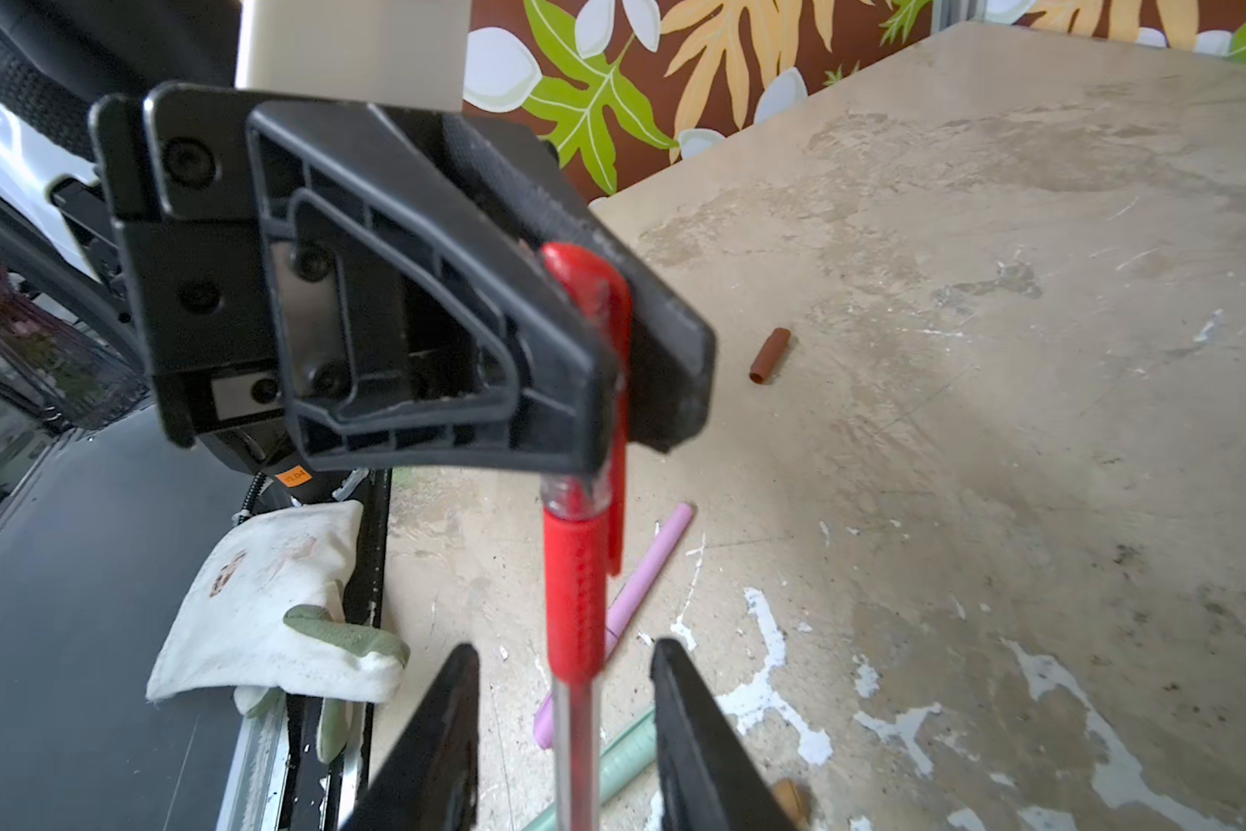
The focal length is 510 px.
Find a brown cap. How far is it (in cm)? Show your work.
Position in the image: (770, 354)
Edges: (753, 382), (784, 328)
Size in pixels = √((784 - 753)² + (382 - 328)²) = 62 px
Actual size ≈ 4.4 cm
Distance = focal length × actual size / size in pixels = 510 × 4.4 / 62 = 36.2 cm
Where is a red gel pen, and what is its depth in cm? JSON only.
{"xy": [572, 596], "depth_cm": 7.2}
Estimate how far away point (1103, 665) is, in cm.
19.4
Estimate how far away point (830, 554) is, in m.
0.256
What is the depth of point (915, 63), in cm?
53.5
